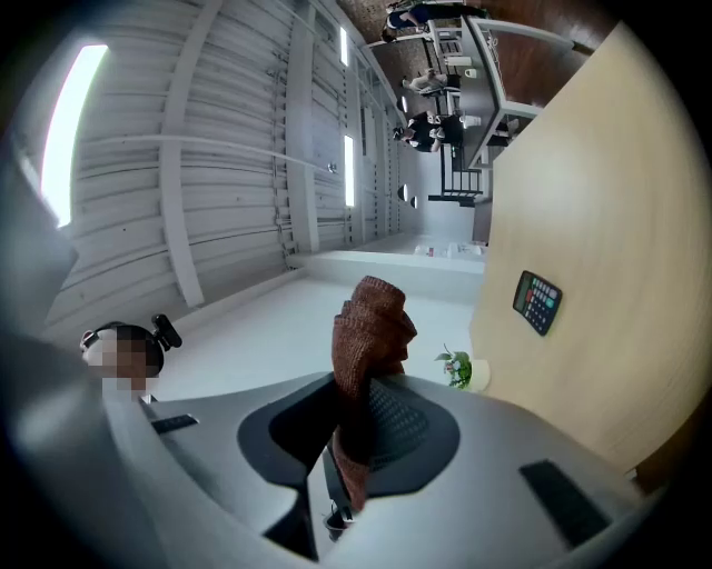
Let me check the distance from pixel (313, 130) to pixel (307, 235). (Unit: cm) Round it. 185
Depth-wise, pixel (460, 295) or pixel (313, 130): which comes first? pixel (460, 295)
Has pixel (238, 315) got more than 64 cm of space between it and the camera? yes
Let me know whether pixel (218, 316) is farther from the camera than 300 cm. no
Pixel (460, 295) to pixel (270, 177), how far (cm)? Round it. 256
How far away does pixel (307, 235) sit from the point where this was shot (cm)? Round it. 221
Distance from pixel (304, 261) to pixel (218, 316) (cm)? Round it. 119
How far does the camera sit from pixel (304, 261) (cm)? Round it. 210
